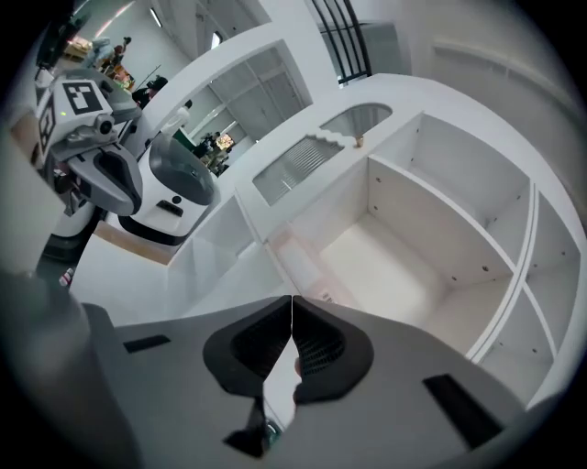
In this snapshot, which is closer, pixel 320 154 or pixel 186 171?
pixel 320 154

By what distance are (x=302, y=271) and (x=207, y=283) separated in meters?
0.323

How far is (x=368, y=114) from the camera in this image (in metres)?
0.334

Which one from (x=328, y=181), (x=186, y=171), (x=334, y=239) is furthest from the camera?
(x=186, y=171)

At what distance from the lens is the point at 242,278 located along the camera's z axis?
1.074 ft

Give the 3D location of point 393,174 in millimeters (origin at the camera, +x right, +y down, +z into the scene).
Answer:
(202, -119, 237)

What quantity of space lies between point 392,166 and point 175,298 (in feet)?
2.778

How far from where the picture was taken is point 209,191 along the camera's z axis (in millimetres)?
773

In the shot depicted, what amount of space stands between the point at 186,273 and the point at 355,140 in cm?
78.3

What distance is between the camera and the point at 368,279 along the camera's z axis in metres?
0.369

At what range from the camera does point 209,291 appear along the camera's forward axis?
31.1 centimetres

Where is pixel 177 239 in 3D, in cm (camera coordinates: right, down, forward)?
(-78.6, 4.7, 76.4)

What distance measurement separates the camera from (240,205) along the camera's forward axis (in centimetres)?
39.0

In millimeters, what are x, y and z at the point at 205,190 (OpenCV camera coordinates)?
(-534, -255, 727)

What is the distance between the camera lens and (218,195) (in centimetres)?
102.5

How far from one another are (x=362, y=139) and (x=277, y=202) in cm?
24.0

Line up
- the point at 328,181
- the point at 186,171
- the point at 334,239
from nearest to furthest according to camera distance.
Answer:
the point at 328,181
the point at 334,239
the point at 186,171

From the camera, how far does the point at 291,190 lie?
30.2cm

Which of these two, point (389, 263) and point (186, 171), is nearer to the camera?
point (389, 263)

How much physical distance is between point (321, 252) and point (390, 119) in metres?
0.456

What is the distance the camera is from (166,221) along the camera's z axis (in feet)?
2.050

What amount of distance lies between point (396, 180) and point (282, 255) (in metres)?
0.279

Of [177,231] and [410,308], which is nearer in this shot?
[410,308]
